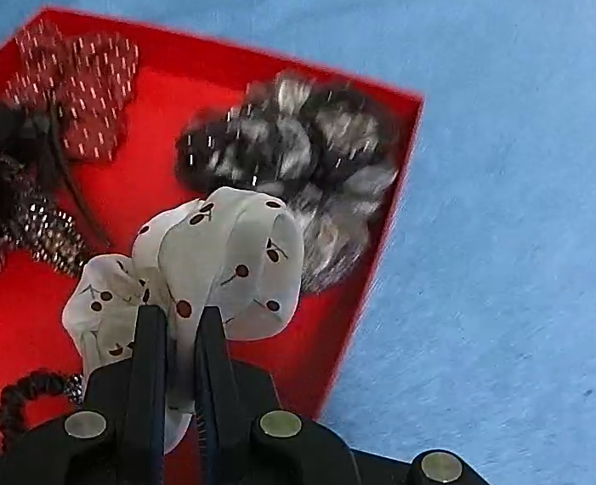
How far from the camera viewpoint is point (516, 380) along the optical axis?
0.205m

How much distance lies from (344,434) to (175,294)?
99 millimetres

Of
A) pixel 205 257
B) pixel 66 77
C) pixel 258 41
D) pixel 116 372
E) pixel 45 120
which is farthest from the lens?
pixel 258 41

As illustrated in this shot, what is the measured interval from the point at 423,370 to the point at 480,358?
2.7cm

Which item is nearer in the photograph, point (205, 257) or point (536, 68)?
point (205, 257)

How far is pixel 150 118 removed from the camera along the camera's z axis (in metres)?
0.265

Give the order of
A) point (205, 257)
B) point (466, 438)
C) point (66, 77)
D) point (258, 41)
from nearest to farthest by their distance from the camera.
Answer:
point (205, 257) < point (466, 438) < point (66, 77) < point (258, 41)

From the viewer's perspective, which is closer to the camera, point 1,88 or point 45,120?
point 45,120

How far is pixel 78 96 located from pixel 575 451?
285 millimetres

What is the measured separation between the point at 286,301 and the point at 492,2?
0.324 meters

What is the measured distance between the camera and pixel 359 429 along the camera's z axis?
0.632 ft

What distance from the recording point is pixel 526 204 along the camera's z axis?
0.255 metres

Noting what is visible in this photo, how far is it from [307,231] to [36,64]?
177 mm

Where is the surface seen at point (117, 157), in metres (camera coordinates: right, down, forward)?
(-0.090, -0.042, 0.250)

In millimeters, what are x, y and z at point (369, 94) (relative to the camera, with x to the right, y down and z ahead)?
(33, -63, 224)

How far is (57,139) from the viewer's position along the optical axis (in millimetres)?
217

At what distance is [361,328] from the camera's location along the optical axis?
0.710ft

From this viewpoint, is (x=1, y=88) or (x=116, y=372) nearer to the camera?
(x=116, y=372)

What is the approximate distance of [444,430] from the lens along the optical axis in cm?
19.3

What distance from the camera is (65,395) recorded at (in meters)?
0.181

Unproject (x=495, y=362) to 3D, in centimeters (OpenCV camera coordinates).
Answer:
(8.6, 5.2, 21.0)

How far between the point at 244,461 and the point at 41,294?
16.2cm

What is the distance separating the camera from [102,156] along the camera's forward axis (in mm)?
240
